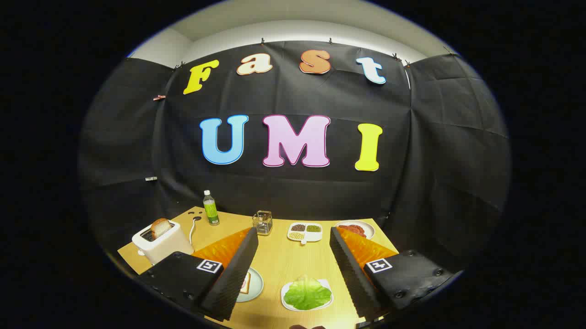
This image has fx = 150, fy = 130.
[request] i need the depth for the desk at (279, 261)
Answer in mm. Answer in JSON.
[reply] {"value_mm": 444}
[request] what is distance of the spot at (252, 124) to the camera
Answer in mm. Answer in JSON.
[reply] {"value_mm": 764}
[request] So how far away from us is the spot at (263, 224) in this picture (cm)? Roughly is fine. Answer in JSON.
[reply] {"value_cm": 63}
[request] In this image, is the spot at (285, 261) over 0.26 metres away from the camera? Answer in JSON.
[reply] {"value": true}
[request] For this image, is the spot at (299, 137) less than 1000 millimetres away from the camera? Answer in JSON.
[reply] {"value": true}
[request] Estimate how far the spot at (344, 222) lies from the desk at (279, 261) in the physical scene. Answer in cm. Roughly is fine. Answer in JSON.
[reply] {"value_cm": 39}
